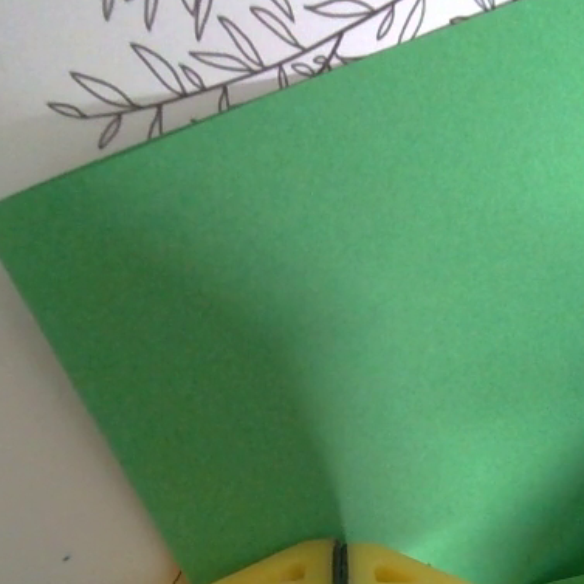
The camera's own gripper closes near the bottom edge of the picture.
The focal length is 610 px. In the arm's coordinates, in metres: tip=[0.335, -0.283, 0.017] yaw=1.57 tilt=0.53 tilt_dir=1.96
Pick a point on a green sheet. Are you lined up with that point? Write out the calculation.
Green sheet: pixel (350, 309)
Spot straight below the gripper: (335, 569)
Gap right in the image: about 0.001 m
Gap up in the image: about 0.042 m
Image right, in the arm's axes = (cos(yaw), sin(yaw)) = (cos(1.57), sin(1.57)) = (0.001, 1.000)
Image up, in the arm's axes = (-sin(yaw), cos(yaw)) = (-1.000, 0.001)
Move = gap right * image right + gap up * image up = 0.001 * (0.001, 1.000) + 0.042 * (-1.000, 0.001) = (-0.042, 0.001) m
Goal = tip + move = (0.335, -0.283) + (-0.042, 0.001) = (0.293, -0.282) m
Distance to move = sqrt((-0.042)^2 + 0.001^2) = 0.042 m
Lined up (within 0.02 m)? 0.042 >= 0.02, so no
